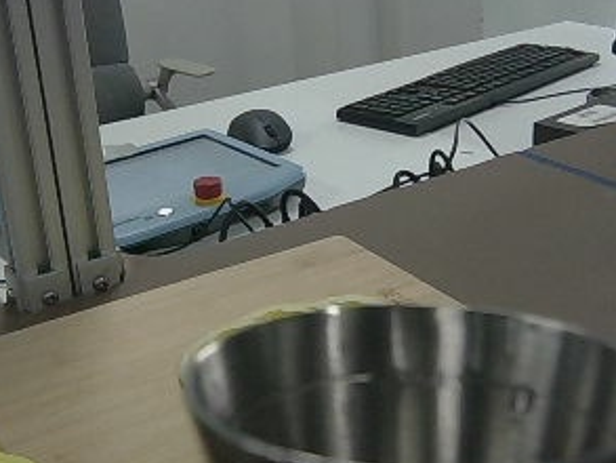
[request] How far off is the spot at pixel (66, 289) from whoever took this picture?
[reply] 60.1 centimetres
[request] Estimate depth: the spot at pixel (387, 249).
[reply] 66.3 centimetres
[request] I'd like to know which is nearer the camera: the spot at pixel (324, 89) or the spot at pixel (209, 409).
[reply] the spot at pixel (209, 409)
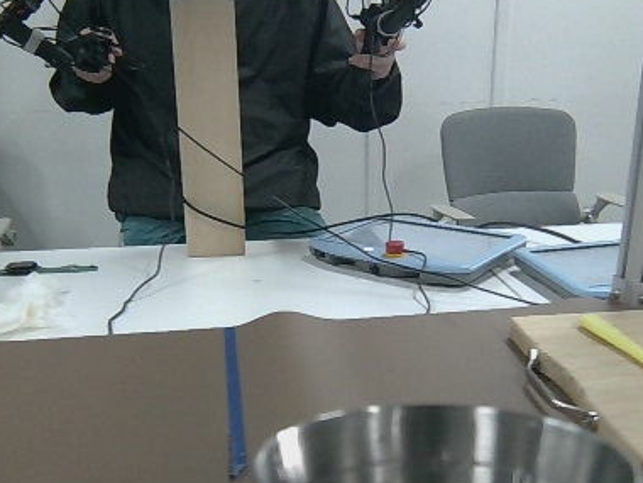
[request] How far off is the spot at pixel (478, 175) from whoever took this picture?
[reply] 229.7 centimetres
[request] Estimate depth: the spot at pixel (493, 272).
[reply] 118.5 centimetres
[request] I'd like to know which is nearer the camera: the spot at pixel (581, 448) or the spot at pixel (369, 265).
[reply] the spot at pixel (581, 448)
